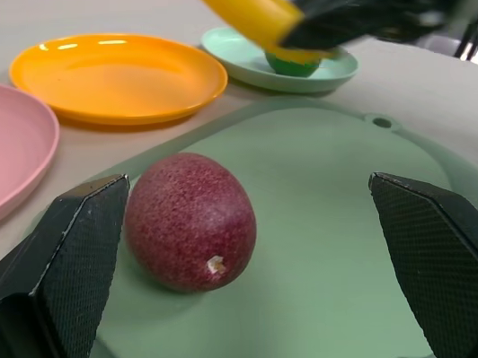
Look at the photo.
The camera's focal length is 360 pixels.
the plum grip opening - 6.1 centimeters
